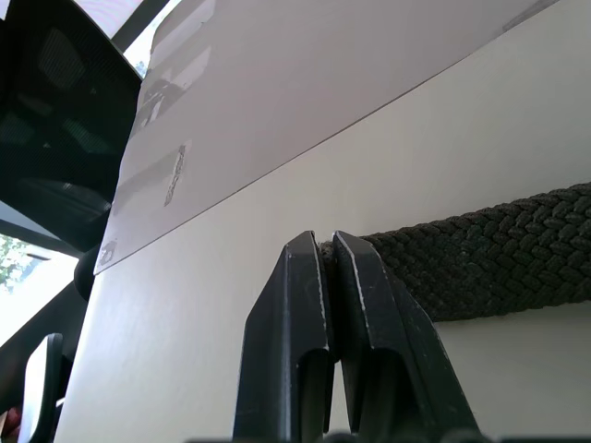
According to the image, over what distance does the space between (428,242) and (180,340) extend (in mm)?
140

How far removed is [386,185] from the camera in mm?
146

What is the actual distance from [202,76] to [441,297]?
32.6 cm

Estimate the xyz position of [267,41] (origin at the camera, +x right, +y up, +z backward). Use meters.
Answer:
(-0.022, 0.143, -0.287)

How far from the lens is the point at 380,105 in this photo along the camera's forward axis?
170mm

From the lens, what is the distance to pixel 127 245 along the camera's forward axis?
0.959ft

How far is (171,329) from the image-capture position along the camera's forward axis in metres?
0.200

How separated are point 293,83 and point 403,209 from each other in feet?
0.441

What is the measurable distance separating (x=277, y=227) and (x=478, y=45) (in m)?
0.119

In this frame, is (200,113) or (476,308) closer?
(476,308)

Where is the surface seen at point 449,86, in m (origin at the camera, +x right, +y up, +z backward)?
(0.064, 0.055, -0.148)

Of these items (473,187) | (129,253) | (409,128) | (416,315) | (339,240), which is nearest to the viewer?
(416,315)

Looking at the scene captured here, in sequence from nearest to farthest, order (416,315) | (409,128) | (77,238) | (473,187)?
(416,315) → (473,187) → (409,128) → (77,238)

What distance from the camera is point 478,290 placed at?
104mm

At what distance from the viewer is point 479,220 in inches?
4.32

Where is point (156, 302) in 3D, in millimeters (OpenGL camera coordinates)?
(-86, -51, -224)

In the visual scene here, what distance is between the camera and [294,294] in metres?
0.064

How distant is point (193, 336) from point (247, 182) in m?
0.092

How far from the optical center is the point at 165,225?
0.864ft

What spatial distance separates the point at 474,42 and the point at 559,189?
8.2 cm

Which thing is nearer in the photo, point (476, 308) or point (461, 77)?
point (476, 308)

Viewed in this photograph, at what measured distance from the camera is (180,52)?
1.483ft
